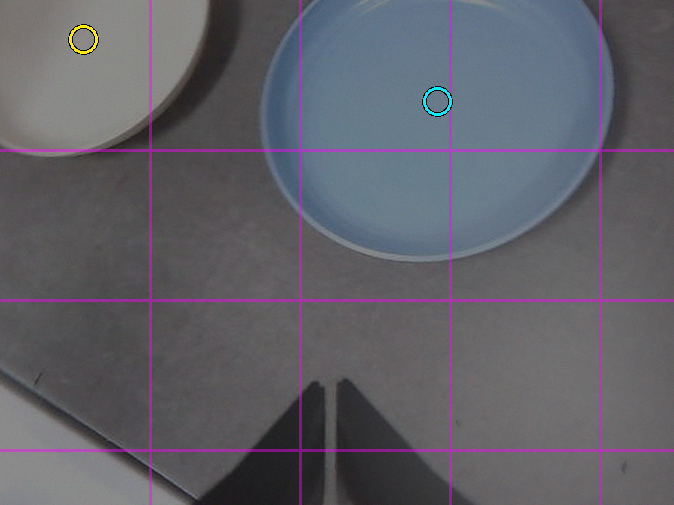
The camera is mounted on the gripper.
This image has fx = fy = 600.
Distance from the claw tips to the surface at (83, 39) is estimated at 421 millimeters.
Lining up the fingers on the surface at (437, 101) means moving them 68 millimeters right and 27 millimeters up.
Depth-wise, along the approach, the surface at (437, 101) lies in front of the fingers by 276 millimeters.
